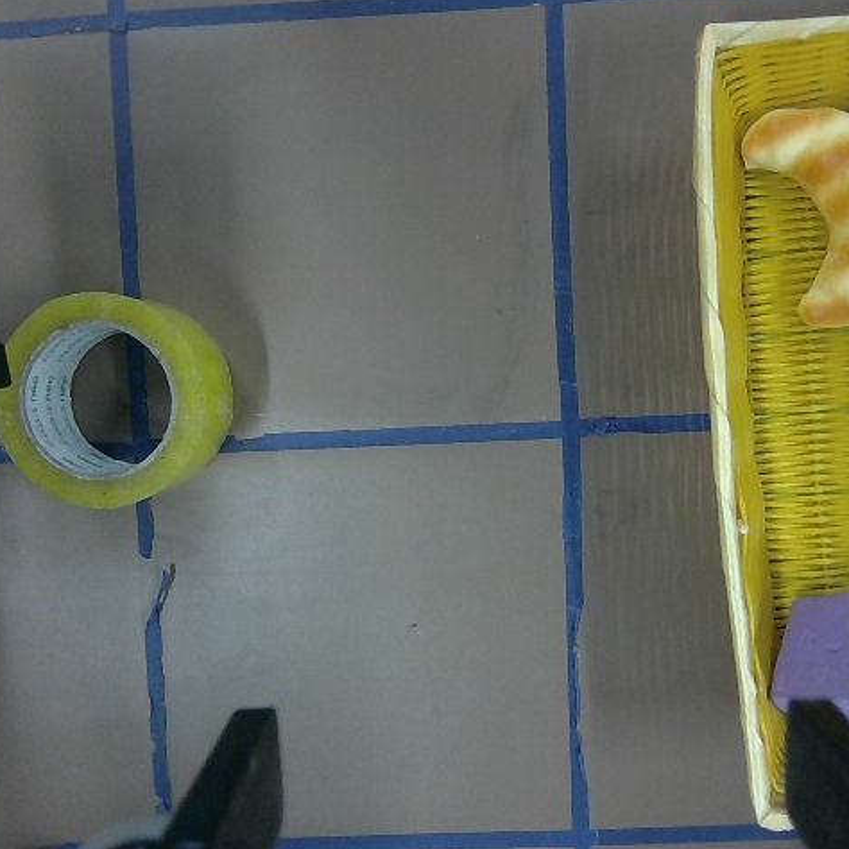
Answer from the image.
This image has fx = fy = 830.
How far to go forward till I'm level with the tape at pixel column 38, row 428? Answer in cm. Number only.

27.5

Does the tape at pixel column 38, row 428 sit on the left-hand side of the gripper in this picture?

yes

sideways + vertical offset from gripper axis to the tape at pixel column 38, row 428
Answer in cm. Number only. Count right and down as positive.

(-23.7, -2.6)

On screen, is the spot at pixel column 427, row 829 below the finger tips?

yes

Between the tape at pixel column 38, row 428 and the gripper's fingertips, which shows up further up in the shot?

the tape at pixel column 38, row 428

